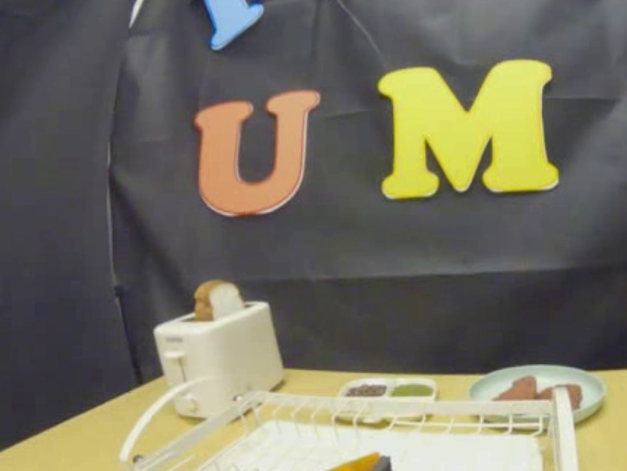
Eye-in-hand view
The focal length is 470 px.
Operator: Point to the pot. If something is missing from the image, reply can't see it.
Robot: can't see it
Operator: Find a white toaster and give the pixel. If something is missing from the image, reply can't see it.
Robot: (219, 351)
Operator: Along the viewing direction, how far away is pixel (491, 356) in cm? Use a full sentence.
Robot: From the viewpoint of this photo, pixel (491, 356) is 82.6 cm away.
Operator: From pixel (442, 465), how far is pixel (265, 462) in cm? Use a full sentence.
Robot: The distance separating pixel (442, 465) and pixel (265, 462) is roughly 20.5 cm.
